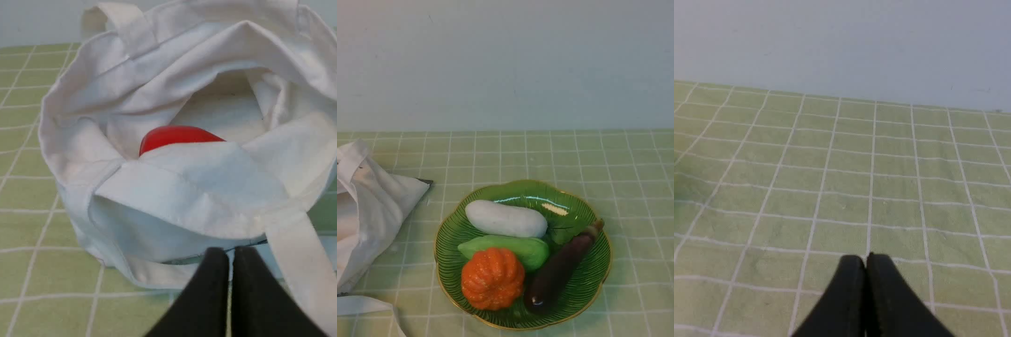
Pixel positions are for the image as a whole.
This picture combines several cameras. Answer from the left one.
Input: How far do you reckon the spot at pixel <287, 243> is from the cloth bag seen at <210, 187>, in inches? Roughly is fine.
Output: Around 2 inches.
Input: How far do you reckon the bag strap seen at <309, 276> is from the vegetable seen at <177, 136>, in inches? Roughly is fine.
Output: Around 5 inches.
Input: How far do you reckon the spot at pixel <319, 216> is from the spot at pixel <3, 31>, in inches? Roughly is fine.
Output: Around 18 inches.
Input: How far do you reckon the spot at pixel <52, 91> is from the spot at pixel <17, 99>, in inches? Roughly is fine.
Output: Around 7 inches.
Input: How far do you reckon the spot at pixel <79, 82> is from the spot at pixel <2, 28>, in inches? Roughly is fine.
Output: Around 11 inches.
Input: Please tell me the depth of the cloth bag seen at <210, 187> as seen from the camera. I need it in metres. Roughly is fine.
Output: Around 0.25 metres.
